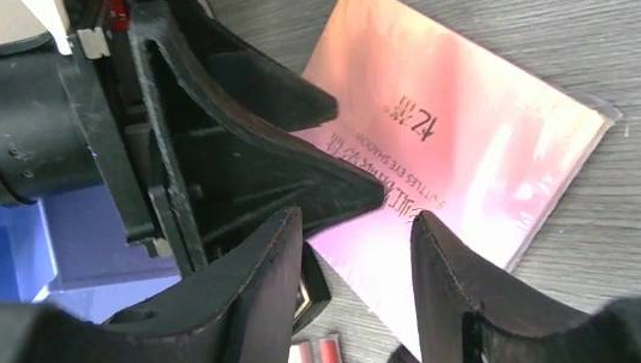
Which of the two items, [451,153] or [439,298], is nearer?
[439,298]

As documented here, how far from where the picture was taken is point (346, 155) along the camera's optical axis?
0.301 meters

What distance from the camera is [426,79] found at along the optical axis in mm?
265

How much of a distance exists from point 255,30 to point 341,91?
11.1 cm

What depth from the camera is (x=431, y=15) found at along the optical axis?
0.277 m

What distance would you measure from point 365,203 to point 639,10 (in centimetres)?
14.3

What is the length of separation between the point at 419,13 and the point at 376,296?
0.506 feet

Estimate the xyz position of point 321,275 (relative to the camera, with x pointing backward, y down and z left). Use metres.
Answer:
(-0.323, 0.057, -0.001)

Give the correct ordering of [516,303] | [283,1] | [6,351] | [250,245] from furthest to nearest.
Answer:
[283,1], [250,245], [516,303], [6,351]

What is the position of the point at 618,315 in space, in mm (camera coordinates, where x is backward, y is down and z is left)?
(-34, 9, -20)

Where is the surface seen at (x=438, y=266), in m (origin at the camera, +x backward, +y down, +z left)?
(-0.098, 0.016, -0.023)

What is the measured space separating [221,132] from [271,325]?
0.090 m

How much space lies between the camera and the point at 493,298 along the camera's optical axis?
8.2cm

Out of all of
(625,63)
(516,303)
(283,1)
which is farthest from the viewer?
(283,1)

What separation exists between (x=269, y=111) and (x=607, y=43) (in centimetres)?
16.1

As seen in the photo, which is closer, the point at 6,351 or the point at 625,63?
the point at 6,351

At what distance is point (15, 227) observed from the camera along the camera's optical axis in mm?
417

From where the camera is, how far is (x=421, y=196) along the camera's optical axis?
26.5 centimetres

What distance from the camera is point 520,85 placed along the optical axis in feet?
0.758

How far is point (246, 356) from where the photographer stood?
8.0cm

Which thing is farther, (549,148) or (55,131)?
(549,148)

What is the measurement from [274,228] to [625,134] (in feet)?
0.547

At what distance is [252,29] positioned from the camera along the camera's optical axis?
38.0 centimetres
